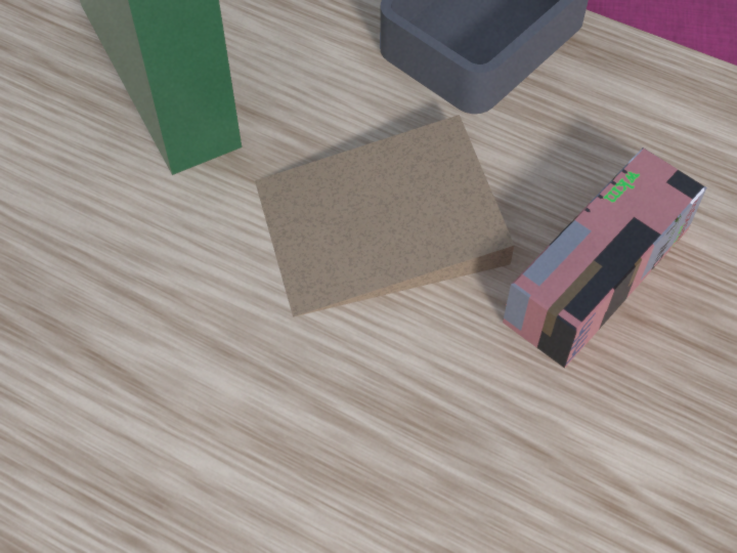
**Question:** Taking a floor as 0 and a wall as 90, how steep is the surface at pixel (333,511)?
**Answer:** 0°.

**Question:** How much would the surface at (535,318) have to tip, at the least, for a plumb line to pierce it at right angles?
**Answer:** 90°.

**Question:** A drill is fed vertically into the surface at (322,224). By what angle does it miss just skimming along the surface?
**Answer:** 81°.

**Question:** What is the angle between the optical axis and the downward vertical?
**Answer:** 32°.

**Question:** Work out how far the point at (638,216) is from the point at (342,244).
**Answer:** 11.5 centimeters.

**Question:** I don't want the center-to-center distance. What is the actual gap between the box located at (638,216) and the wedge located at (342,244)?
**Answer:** 1.4 centimeters.

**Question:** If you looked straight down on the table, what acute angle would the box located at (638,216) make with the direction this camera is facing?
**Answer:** 42°.

